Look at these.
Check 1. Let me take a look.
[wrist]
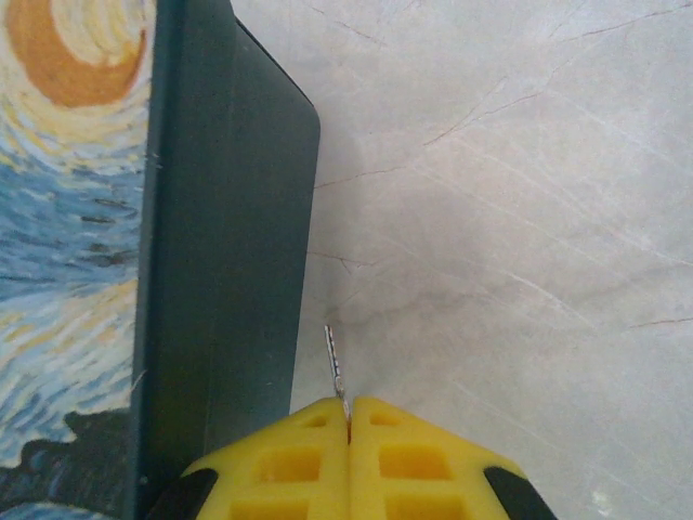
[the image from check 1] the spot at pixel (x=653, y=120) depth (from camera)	0.11 metres.
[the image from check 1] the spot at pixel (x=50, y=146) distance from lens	0.05 metres.
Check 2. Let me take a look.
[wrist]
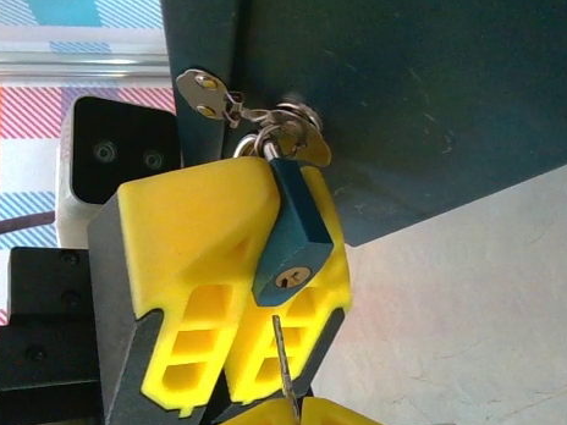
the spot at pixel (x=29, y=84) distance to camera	0.78 metres.
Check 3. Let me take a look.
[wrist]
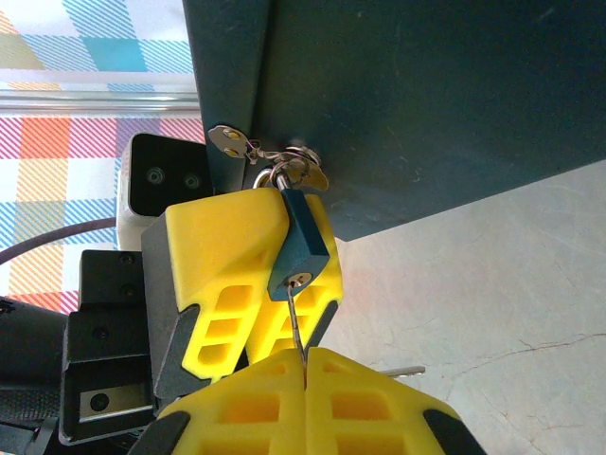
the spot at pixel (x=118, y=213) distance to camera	0.17 metres.
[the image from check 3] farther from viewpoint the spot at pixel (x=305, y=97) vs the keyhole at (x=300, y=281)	The keyhole at (x=300, y=281).
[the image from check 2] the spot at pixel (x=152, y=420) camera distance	0.11 metres.
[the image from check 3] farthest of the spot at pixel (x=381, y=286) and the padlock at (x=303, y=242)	The spot at pixel (x=381, y=286).
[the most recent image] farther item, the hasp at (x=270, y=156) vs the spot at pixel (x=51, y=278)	The spot at pixel (x=51, y=278).
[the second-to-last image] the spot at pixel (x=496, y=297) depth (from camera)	0.20 metres.
